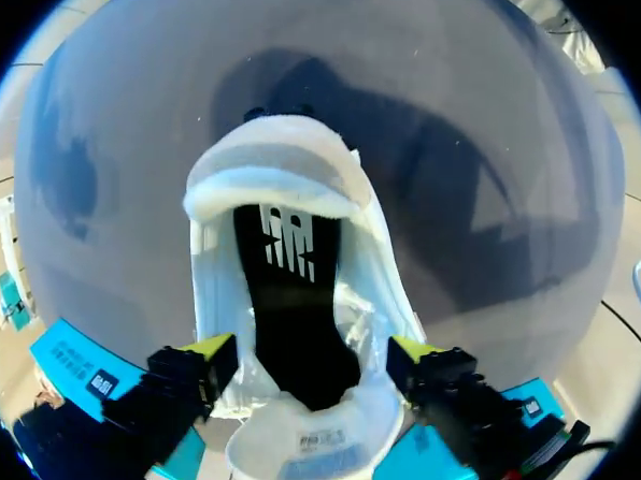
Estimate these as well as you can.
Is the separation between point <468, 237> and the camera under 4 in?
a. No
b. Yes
a
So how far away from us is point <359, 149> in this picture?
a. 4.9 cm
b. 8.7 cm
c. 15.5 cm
c
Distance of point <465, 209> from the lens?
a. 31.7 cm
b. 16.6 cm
b
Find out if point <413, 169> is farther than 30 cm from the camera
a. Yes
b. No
b
